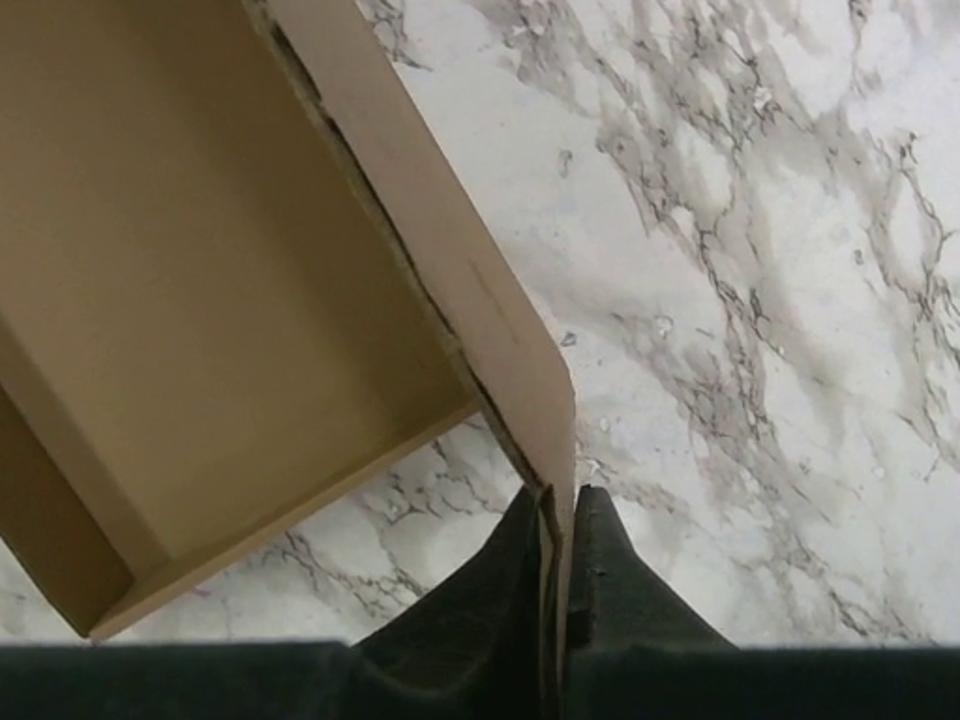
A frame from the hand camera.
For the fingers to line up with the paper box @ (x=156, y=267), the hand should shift 171 millimeters left.
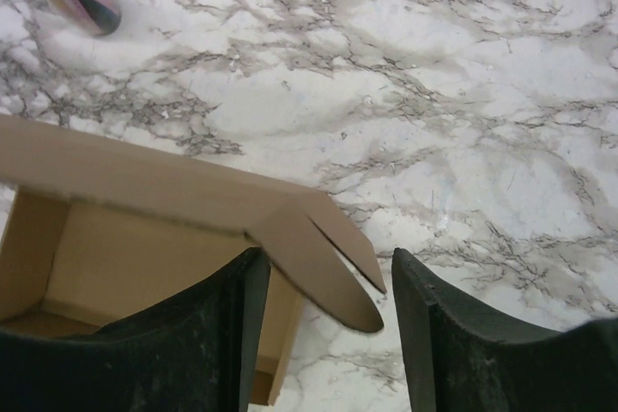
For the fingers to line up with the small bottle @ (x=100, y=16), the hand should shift 232 millimeters left.
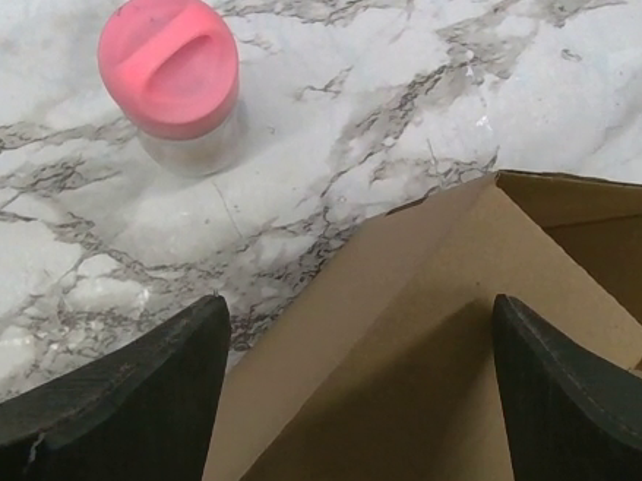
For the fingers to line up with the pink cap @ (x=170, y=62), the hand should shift 58 millimeters left.
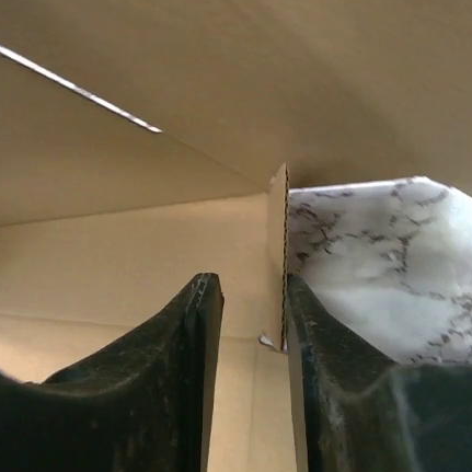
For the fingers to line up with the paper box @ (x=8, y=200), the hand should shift 130 millimeters left.
